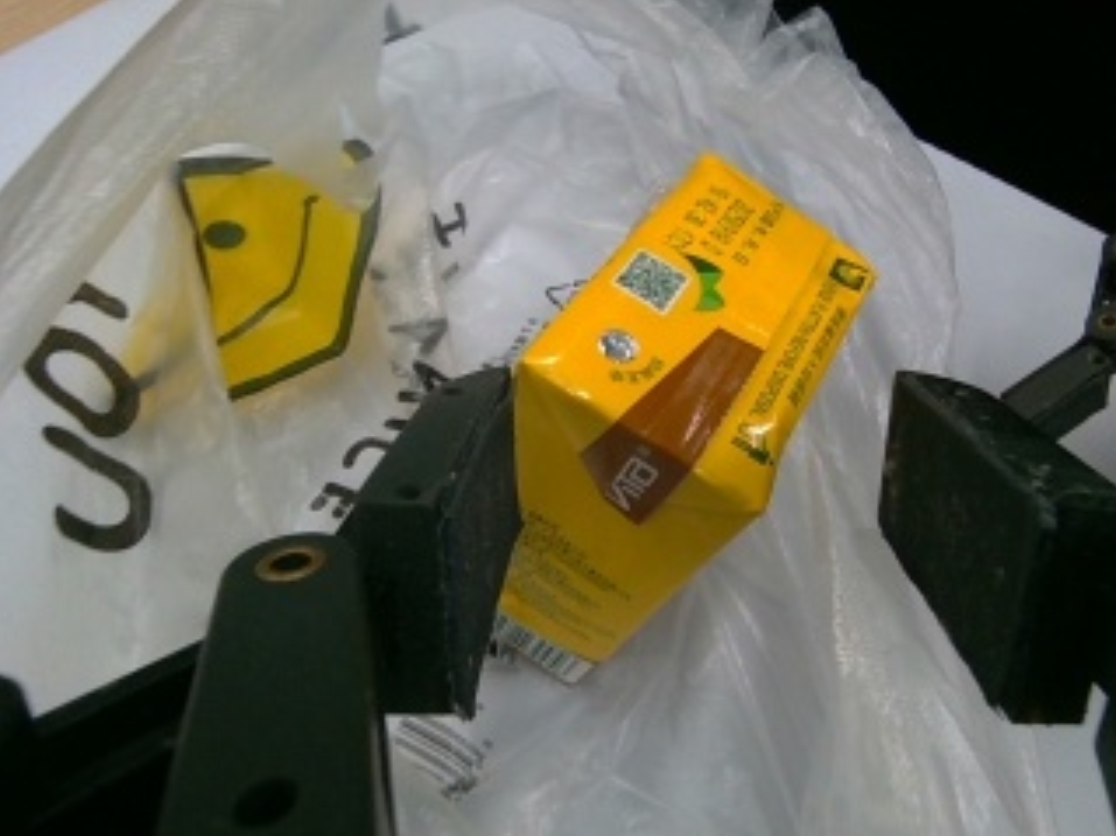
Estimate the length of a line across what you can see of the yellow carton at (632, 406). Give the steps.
Physical size ≈ 3.9 cm
Edges: (545, 328), (756, 517)
Size in pixels = √((756 - 545)² + (517 - 328)²) = 283 px
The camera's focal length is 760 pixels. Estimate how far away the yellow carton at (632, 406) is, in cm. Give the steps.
Depth = focal length · physical size / size in pixels = 760 · 3.9 / 283 = 10.5 cm
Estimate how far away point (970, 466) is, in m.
0.08
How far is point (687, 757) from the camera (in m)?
0.18
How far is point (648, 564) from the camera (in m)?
0.13
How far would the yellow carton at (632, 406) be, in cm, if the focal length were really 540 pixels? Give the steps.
Depth = focal length · physical size / size in pixels = 540 · 3.9 / 283 = 7.4 cm
